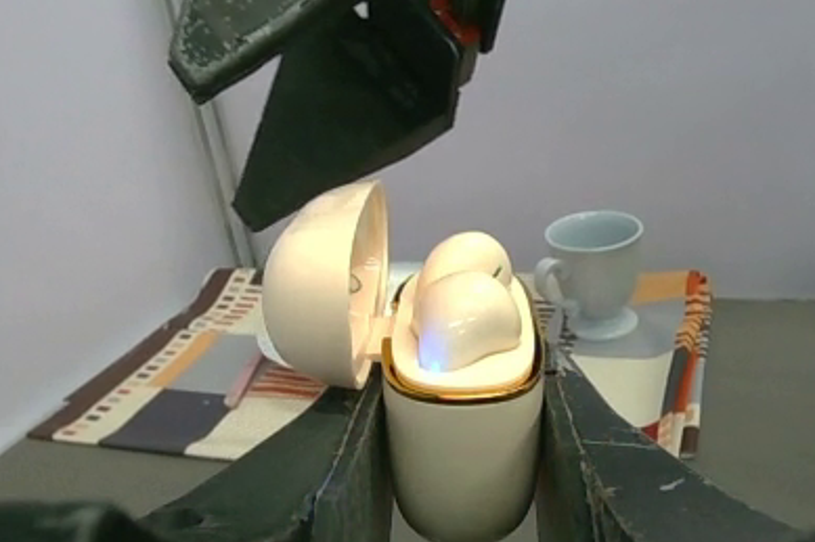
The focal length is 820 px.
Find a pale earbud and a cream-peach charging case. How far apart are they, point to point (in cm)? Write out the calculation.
Pale earbud: at (470, 321), depth ≈ 11.0 cm
Cream-peach charging case: at (464, 427), depth ≈ 10.6 cm
Gap across the image ≈ 1.4 cm
Depth gap = 11.0 − 10.6 = 0.4 cm
Total distance = √(gap across the image² + depth gap²) = √(1.4² + 0.4²) = 1.5 cm
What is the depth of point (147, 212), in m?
0.91
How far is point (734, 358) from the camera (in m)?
0.69
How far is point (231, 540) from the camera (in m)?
0.06
